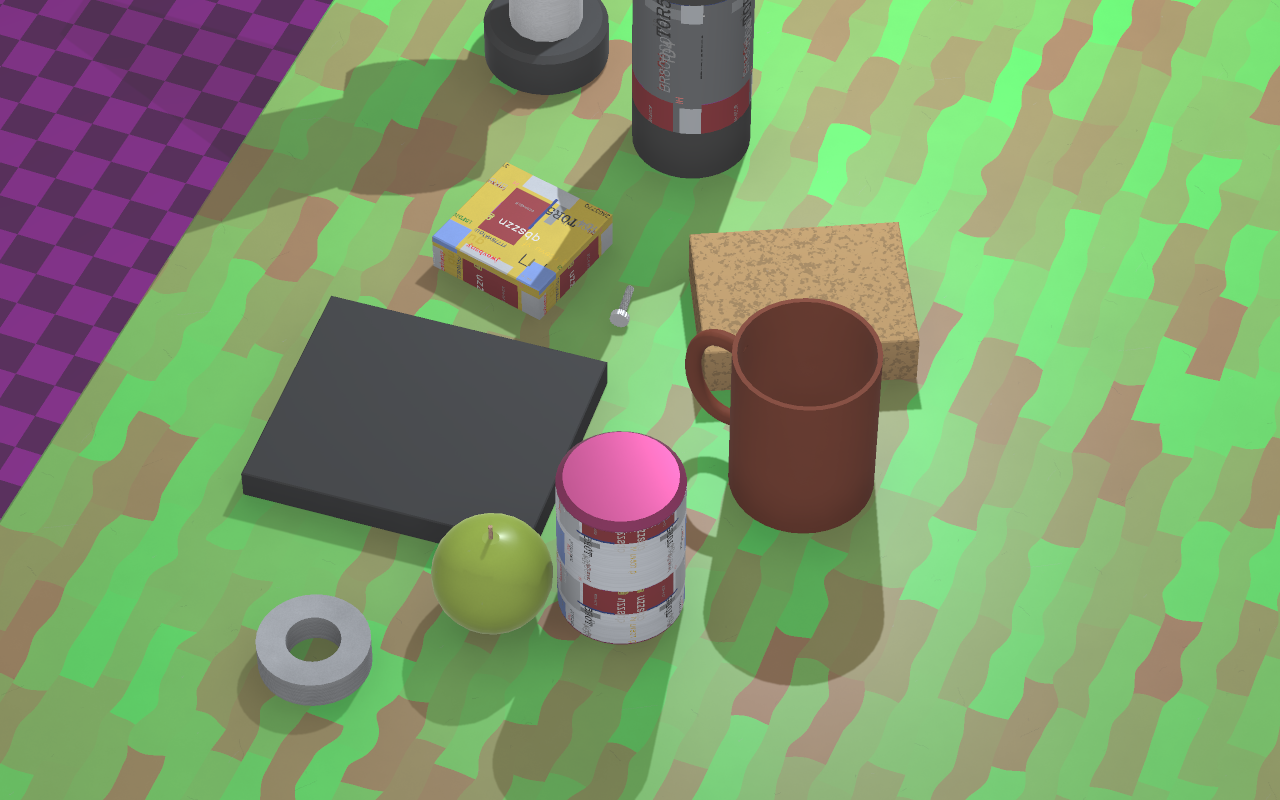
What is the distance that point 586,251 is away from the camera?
2.520 meters

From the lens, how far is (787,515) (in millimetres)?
2383

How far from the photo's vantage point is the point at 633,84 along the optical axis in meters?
2.567

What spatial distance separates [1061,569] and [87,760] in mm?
574

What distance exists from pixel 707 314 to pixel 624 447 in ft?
0.631

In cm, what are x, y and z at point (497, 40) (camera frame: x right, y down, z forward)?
(-9.2, -23.2, 262.1)

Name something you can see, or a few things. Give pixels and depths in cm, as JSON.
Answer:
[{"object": "can", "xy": [621, 537], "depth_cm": 226.1}]

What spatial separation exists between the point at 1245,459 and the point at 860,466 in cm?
24.2

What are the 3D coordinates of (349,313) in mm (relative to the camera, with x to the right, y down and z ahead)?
(-177, -53, 2482)

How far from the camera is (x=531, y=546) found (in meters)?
2.313

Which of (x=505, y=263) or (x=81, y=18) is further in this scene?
(x=81, y=18)

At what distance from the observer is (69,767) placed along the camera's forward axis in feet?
7.481

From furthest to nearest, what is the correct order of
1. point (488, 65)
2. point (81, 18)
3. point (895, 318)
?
point (81, 18) > point (488, 65) > point (895, 318)

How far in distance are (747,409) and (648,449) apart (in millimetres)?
76

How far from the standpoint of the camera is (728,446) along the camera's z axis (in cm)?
243.9

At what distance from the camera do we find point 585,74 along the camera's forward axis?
8.629ft

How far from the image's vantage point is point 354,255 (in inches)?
100.07
